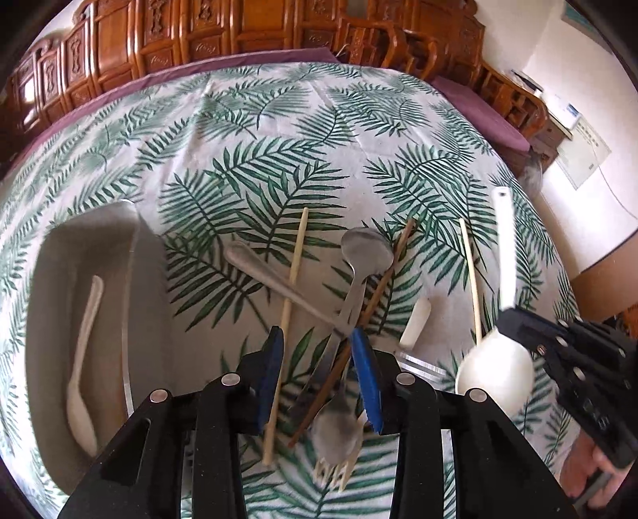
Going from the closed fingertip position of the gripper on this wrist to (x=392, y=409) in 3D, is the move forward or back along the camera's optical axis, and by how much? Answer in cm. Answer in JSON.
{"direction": "back", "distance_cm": 6.3}

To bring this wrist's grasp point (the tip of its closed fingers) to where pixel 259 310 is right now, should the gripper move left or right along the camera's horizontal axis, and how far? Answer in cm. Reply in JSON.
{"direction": "left", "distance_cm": 4.0}

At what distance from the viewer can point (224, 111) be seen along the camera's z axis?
26.4 centimetres

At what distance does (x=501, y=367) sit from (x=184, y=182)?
299 mm

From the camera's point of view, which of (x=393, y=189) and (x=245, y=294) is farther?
(x=393, y=189)

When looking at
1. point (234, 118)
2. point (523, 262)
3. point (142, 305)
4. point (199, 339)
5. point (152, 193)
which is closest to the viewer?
point (142, 305)

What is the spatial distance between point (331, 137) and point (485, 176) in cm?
22.7

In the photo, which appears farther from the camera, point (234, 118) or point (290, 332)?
point (234, 118)

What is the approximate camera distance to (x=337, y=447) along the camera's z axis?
12.8 centimetres

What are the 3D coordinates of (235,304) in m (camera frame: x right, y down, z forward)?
(-0.058, 0.022, 0.162)

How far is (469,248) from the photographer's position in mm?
205

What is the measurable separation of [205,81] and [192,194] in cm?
31.6

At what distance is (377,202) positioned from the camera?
0.711 ft

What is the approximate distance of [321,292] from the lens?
17.3cm

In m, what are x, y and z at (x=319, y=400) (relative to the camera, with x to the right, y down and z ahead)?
(0.001, 0.081, 0.140)

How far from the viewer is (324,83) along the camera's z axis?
0.33 metres

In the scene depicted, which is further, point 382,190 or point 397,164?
point 397,164

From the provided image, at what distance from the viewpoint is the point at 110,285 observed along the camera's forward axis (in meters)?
0.15

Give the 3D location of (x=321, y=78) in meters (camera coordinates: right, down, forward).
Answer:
(0.006, -0.350, 0.342)

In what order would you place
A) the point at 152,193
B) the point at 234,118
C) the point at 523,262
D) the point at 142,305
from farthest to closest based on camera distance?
the point at 234,118
the point at 523,262
the point at 152,193
the point at 142,305

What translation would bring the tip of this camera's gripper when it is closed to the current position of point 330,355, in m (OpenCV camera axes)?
(0.008, 0.020, 0.024)

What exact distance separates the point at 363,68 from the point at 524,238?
1.484ft

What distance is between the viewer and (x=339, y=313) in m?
0.17

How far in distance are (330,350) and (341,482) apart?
3.77 inches

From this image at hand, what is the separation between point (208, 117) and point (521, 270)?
1.420 feet

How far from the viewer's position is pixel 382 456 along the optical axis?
0.418 ft

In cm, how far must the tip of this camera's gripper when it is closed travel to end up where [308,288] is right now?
4.9
